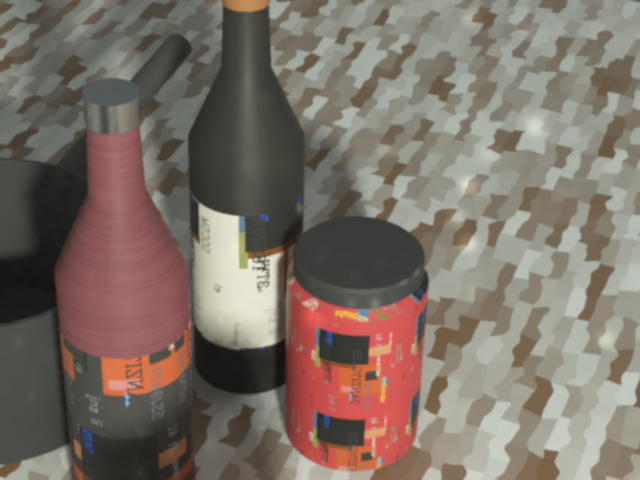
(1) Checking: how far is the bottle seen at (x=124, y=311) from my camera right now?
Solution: 33.8 in
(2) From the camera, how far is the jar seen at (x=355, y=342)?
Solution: 37.4 in
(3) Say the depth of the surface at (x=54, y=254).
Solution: 45.1 in
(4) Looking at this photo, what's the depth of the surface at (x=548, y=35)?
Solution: 60.3 in
